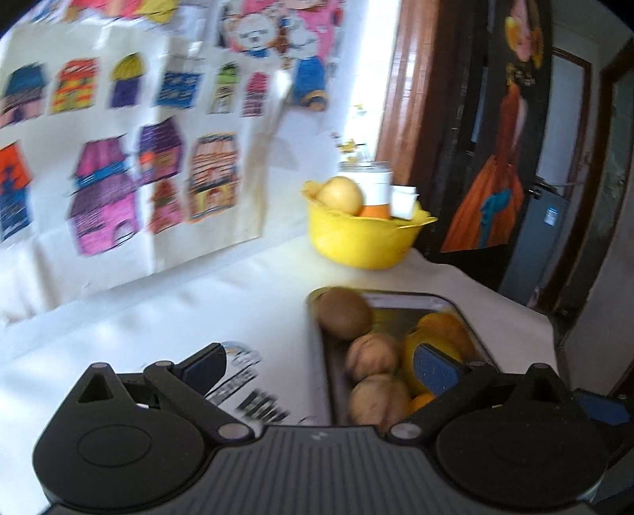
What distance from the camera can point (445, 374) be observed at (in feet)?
0.334

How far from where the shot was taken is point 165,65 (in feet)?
0.657

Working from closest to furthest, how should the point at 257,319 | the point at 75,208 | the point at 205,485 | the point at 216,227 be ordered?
the point at 205,485
the point at 75,208
the point at 257,319
the point at 216,227

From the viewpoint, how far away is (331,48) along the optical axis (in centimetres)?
38.4

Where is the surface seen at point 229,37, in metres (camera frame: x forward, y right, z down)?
(0.245, -0.104, -0.274)

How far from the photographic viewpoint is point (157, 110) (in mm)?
220

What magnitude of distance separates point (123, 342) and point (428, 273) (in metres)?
0.457

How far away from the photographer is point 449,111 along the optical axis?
590 millimetres

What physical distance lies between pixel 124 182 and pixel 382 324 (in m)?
0.320

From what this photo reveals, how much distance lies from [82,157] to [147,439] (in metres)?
0.256

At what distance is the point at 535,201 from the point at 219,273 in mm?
1700

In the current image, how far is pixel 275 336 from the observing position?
0.963ft

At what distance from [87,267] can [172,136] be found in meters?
0.158

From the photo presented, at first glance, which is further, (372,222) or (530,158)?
(530,158)

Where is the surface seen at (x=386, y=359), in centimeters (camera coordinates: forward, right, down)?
(23.4, 5.5, 7.0)

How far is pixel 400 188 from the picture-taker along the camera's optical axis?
0.472m

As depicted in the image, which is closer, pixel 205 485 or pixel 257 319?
pixel 205 485

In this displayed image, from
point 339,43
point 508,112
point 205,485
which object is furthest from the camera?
point 508,112

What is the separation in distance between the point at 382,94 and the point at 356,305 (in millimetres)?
417

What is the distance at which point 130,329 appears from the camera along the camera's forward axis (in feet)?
0.833

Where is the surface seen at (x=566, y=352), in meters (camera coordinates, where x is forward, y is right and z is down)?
(1.112, 1.317, 0.413)

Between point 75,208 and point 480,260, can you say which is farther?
point 480,260

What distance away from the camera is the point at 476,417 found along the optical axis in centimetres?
5.9
